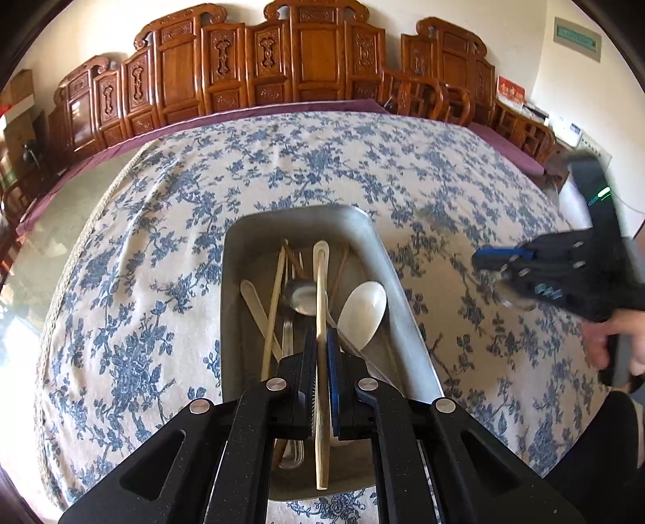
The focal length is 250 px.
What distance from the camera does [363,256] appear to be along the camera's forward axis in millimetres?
232

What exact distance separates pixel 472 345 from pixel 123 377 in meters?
0.323

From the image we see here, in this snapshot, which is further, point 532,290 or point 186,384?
point 186,384

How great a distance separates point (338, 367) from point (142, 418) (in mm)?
182

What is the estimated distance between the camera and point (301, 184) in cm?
32.9

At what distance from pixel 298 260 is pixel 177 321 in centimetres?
12.9

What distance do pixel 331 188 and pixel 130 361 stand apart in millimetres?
315

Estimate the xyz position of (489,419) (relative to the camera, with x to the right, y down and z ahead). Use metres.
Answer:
(0.143, 0.124, 0.149)

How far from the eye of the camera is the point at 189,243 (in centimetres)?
25.6

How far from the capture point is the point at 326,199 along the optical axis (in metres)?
0.308

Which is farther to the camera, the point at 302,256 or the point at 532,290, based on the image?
the point at 302,256

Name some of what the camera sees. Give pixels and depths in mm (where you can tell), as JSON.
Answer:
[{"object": "wooden chopstick", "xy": [321, 306]}, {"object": "tablecloth", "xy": [161, 250], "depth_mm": 249}, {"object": "metal bin", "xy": [238, 306], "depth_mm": 193}, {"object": "white spoon", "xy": [363, 310], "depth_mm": 191}]

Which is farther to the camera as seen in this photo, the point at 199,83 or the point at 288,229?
the point at 199,83

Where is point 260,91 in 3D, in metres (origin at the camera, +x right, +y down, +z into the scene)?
(-0.302, -0.894, 0.945)

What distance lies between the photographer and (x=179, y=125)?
34.51 inches

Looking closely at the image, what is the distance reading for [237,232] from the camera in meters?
0.200

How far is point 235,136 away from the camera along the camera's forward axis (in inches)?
17.61

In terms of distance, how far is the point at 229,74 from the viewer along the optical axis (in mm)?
849
